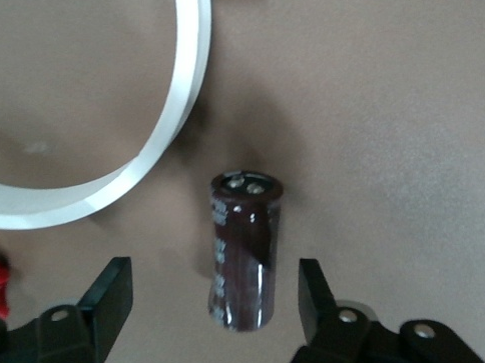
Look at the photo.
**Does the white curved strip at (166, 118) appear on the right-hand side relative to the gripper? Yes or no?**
No.

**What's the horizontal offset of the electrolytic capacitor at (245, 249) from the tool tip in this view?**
1.3 cm to the right.

